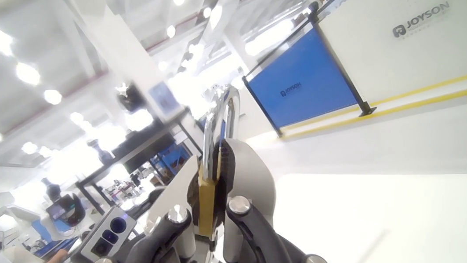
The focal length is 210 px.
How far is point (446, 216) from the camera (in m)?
0.294
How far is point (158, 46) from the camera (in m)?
5.103
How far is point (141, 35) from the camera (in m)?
4.524
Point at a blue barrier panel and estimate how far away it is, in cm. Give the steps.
Location: (303, 86)
Edge pixels: (281, 55), (316, 116)
Span in pixels = sqrt((316 - 281)^2 + (116 - 55)^2) = 70 px
Actual span ≈ 85.9 cm
Depth = focal length * actual span / span in pixels = 210 * 85.9 / 70 = 257.7 cm
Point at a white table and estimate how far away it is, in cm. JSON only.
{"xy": [400, 245], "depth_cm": 31.3}
